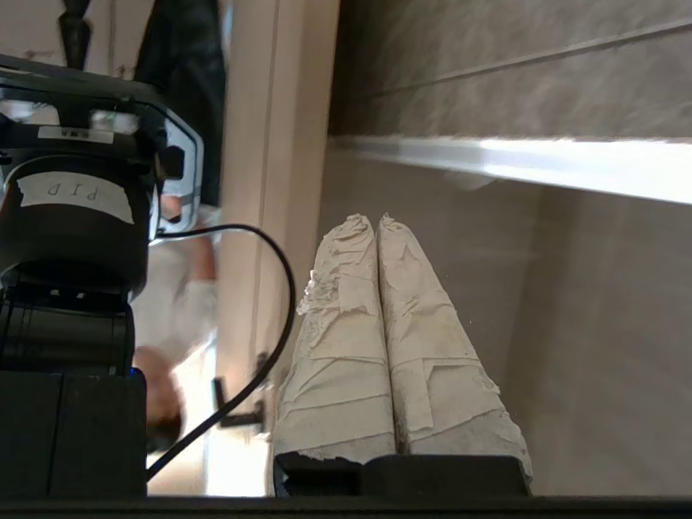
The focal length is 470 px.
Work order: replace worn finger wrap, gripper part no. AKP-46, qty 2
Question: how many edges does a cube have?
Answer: 12 edges

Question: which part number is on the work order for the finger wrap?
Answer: AKP-46

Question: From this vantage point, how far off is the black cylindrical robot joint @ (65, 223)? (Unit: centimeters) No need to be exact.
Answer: 24 cm

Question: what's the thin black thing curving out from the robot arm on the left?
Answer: A cable

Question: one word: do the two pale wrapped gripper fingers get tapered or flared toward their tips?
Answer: Tapered

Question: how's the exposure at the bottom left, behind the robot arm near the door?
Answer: Overexposed, very bright

